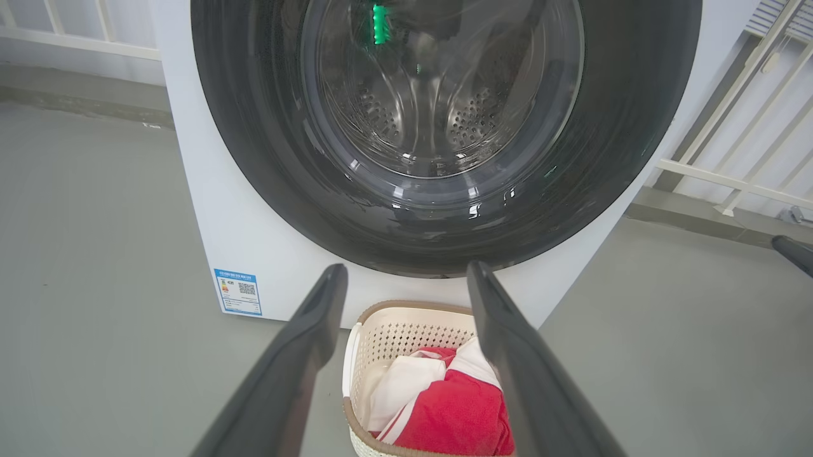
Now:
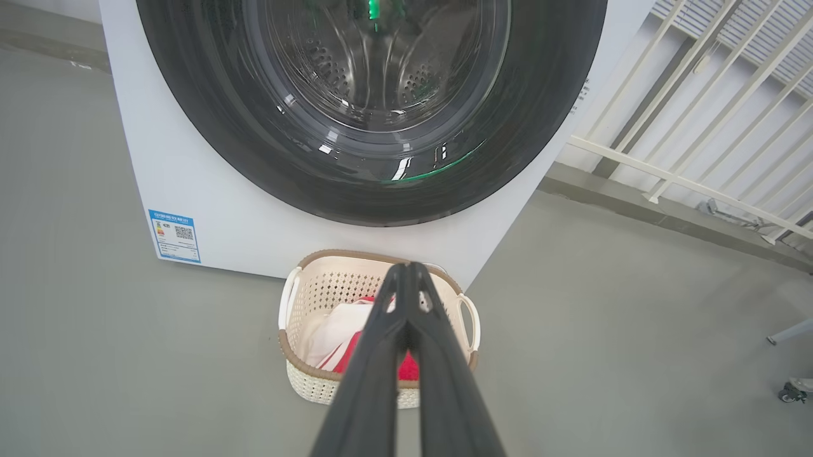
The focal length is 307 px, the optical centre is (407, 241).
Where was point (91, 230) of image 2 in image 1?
[161, 287]
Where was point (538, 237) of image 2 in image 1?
[601, 263]
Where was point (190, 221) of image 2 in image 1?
[253, 277]
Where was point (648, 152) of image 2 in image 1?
[718, 161]
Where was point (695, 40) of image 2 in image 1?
[760, 38]
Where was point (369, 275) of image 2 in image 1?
[429, 324]
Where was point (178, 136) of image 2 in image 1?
[241, 200]
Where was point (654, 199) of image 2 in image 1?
[729, 212]
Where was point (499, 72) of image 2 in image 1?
[569, 110]
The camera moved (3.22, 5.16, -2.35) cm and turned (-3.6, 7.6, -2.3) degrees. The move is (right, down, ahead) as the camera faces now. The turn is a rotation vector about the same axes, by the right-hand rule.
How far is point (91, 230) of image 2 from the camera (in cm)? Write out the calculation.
Same point in image 1: (161, 287)
Lens distortion: too large to triangulate
Estimated depth: about 50.9 cm
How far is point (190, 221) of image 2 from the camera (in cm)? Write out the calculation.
Same point in image 1: (253, 277)
Lens distortion: small
Without the rotation = (253, 277) rotated by (3.6, -7.6, 2.3) degrees = (198, 252)
Parallax in y = 252 - 221 = 31 px
Pixels from centre = 252 - 241 = 11 px
Depth = (focal length * move down - pixels from centre * move ahead) / parallax = (307 * 5.16 - 11 * (-2.35)) / 31 = (1584.12 - (-25.85)) / 31 = 1609.97 / 31 = 51.9 cm
